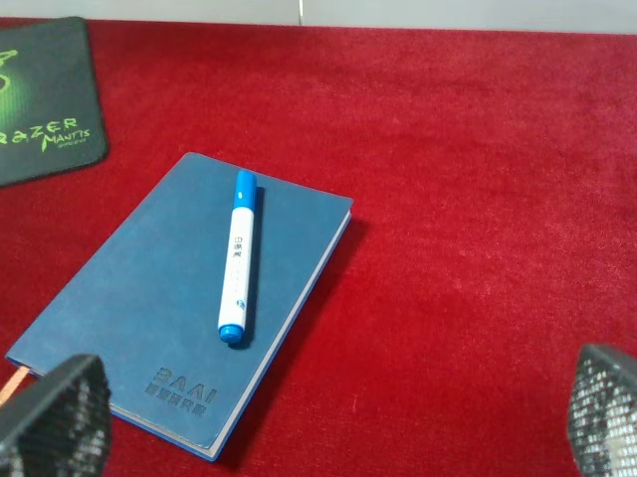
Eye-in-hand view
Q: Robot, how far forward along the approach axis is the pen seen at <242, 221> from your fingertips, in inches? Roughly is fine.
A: Roughly 12 in.
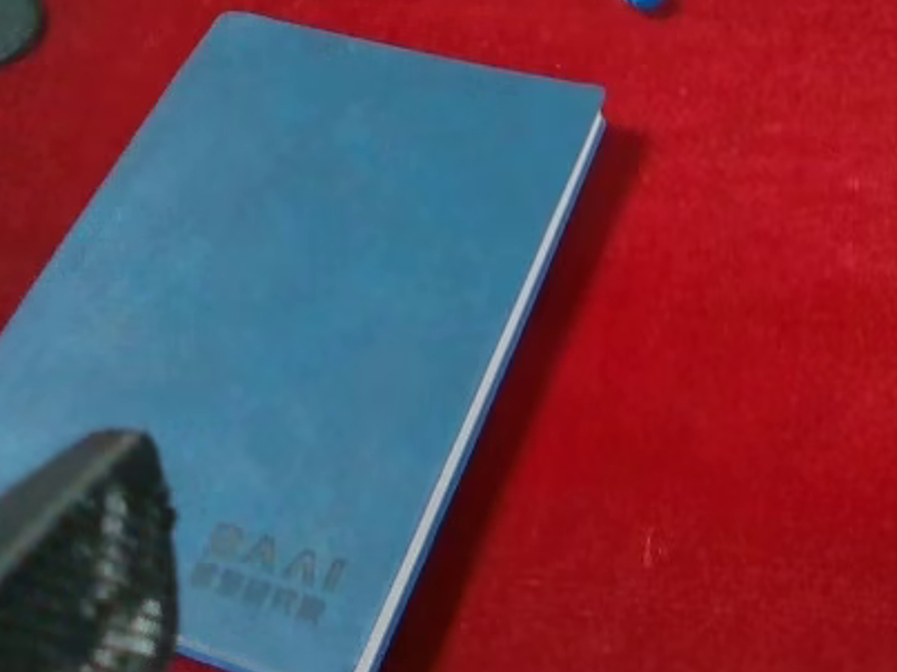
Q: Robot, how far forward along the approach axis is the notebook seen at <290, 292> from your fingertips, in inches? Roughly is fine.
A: Roughly 11 in.
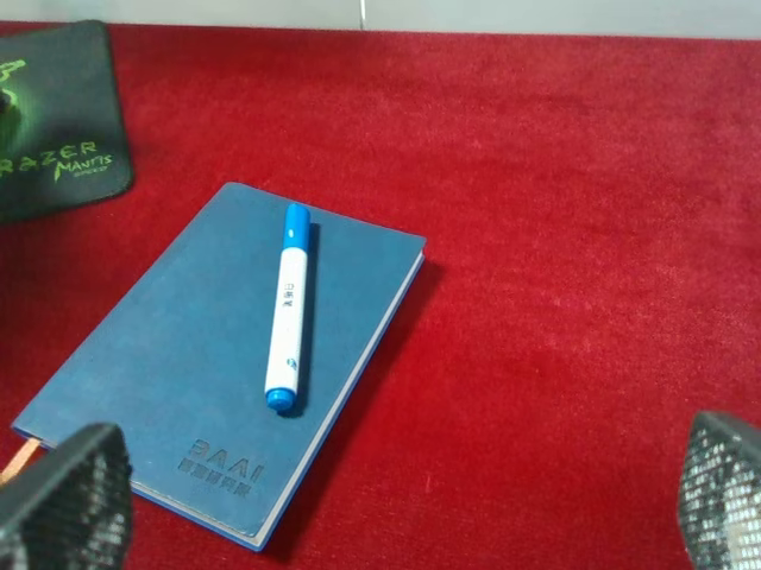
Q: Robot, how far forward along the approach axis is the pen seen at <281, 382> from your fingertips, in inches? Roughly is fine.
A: Roughly 9 in.
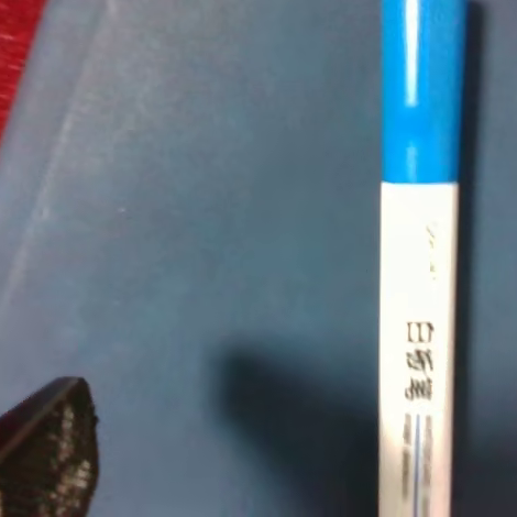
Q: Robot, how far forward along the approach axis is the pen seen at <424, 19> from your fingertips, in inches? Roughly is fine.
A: Roughly 1 in.
